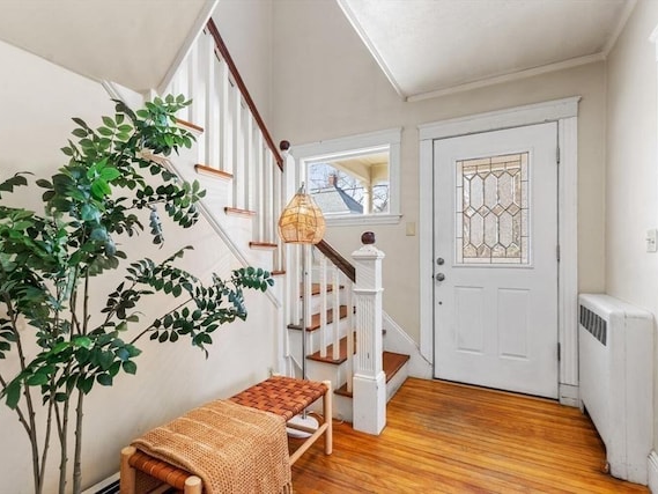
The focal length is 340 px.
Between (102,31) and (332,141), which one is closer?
(102,31)

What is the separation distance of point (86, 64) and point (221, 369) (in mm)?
1619

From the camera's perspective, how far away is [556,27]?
2070 mm

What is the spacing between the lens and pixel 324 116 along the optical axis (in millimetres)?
3367

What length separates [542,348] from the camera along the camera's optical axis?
8.32ft

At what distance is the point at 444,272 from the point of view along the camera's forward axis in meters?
2.85

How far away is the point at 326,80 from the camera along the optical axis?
337cm

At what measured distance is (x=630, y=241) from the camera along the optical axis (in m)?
1.92

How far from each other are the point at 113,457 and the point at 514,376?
8.67 ft

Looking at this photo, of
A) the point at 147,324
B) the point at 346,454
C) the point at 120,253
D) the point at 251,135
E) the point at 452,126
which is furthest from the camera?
the point at 452,126

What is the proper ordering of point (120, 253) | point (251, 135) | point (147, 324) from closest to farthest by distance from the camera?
1. point (120, 253)
2. point (147, 324)
3. point (251, 135)

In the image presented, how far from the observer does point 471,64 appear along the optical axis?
248 centimetres

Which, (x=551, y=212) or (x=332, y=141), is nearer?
(x=551, y=212)

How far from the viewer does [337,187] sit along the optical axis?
347 centimetres

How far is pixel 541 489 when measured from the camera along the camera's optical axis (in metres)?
1.59

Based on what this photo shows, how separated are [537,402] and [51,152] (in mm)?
3231

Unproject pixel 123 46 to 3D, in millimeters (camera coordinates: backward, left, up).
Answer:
(-1373, 852, 827)

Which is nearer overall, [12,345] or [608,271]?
[12,345]

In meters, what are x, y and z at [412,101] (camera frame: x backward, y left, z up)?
(-2.98, -0.73, 1.28)

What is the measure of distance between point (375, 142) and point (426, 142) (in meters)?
0.46

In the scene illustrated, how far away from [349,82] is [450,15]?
4.61ft

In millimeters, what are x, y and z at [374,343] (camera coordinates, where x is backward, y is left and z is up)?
(-2086, -277, -594)

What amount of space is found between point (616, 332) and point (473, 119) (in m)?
1.80
